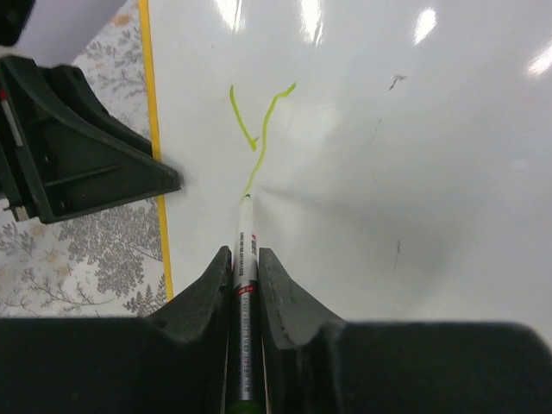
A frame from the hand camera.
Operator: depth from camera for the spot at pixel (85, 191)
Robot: about 225 millimetres
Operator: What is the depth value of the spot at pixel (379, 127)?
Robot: about 180 millimetres
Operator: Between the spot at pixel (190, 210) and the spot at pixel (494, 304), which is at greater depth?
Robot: the spot at pixel (190, 210)
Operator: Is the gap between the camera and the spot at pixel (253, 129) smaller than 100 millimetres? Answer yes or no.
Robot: no
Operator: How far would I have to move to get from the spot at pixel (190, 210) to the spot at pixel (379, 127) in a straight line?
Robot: about 128 millimetres
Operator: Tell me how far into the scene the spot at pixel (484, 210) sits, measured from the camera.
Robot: about 181 millimetres
